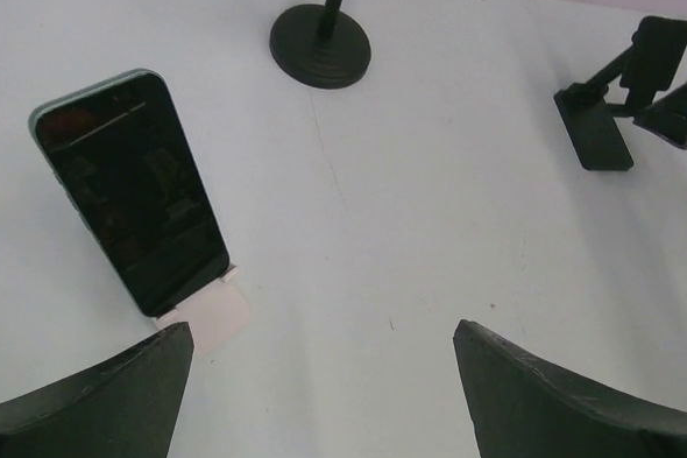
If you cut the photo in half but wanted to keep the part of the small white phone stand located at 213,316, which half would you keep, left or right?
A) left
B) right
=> A
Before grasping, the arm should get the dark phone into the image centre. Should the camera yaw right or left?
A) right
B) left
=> B
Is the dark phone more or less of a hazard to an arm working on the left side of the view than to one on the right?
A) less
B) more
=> B
